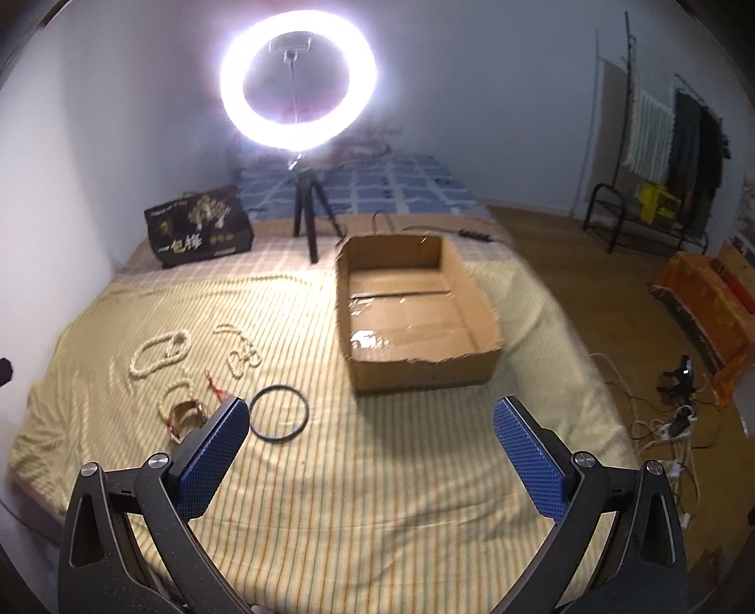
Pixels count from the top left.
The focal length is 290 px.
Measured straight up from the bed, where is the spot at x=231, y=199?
11.4 cm
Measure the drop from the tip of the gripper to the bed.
15.7 cm
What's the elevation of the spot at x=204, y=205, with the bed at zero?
11.5 cm
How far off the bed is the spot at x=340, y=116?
24.9 cm
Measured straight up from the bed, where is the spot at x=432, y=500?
0.0 cm
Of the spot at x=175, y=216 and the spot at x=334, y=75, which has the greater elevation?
the spot at x=334, y=75
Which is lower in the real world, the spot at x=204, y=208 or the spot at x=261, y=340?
the spot at x=261, y=340
